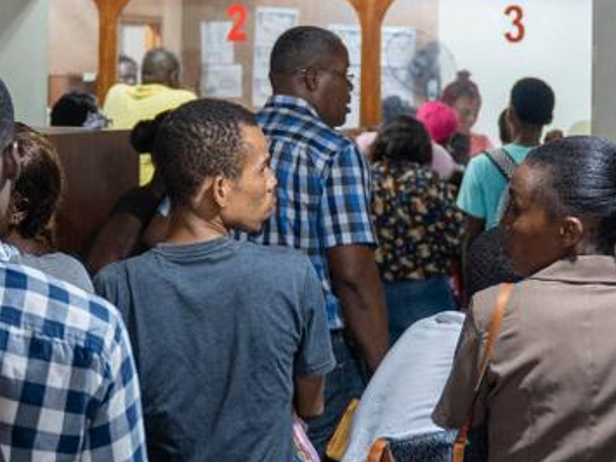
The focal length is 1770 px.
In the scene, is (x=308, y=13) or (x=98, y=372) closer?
(x=98, y=372)

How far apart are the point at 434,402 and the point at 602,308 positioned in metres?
0.60

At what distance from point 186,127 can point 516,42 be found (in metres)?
9.31

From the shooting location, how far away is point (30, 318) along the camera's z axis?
2.58 meters

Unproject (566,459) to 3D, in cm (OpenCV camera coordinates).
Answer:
(47, 41, 317)

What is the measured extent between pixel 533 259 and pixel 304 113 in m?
2.34

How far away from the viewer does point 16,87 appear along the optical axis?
8516 millimetres

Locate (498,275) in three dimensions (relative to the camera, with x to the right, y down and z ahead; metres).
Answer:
(0.46, 0.11, 4.22)

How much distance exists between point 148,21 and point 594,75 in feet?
16.2

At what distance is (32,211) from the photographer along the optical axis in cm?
426

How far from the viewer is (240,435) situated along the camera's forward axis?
3.61 metres

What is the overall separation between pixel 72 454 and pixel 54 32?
32.6ft

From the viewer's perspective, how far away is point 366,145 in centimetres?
933

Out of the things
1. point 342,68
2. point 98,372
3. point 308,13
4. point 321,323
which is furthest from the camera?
point 308,13

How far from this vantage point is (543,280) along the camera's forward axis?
328cm

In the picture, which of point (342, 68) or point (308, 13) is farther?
point (308, 13)

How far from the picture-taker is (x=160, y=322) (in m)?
3.60

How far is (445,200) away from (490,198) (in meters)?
0.37

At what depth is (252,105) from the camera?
12241 mm

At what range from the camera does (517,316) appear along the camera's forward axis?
10.5 feet

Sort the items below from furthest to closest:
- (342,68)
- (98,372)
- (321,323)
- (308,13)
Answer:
(308,13) > (342,68) > (321,323) > (98,372)

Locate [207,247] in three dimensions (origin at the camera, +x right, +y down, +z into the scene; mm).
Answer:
(-208, 35, 3684)
